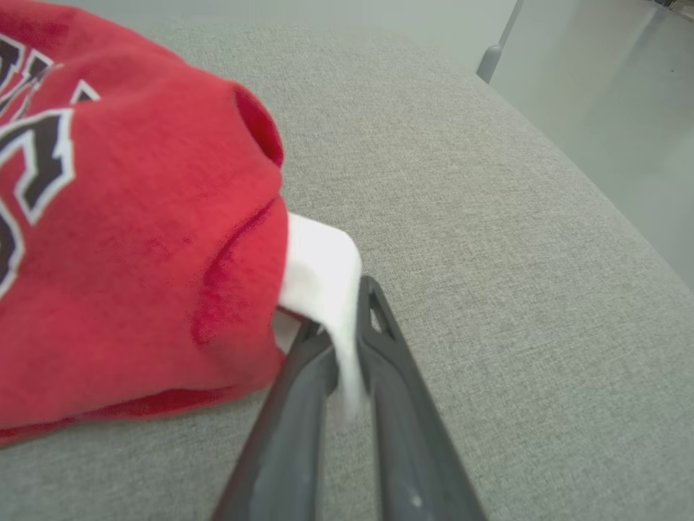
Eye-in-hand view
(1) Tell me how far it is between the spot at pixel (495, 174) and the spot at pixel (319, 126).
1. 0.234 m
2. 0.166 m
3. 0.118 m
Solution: 3. 0.118 m
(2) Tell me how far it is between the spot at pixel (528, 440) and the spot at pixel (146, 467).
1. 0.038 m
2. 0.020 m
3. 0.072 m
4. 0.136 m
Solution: 4. 0.136 m
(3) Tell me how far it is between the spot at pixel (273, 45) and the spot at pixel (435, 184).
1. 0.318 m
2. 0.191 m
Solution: 2. 0.191 m
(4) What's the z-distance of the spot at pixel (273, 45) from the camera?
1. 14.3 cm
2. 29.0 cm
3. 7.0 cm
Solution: 2. 29.0 cm
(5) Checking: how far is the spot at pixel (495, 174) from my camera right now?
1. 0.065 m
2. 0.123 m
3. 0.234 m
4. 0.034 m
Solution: 3. 0.234 m
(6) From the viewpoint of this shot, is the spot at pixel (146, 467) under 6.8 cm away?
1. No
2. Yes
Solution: 1. No
